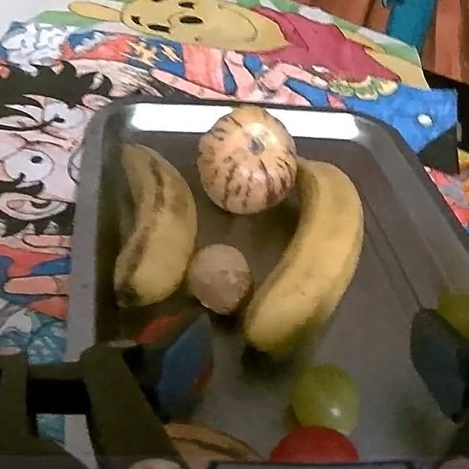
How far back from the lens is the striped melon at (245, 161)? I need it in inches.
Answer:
I'd say 9.9 in.
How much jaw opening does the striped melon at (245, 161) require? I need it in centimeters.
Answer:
Close to 5.1 cm.
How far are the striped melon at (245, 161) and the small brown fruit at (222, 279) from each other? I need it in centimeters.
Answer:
I'd say 6.4 cm.
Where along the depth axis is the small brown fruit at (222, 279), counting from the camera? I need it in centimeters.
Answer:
About 21.2 cm from the camera.
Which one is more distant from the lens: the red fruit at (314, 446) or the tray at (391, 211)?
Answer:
The tray is further.
